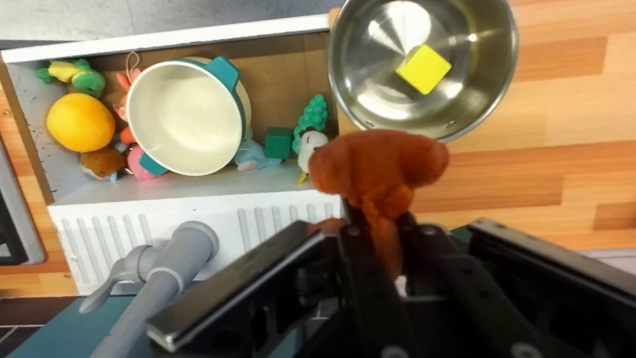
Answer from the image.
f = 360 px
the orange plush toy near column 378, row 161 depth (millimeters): 147
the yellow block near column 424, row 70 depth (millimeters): 313
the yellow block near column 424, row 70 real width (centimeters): 3.7
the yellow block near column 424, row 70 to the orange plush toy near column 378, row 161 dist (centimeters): 19.9
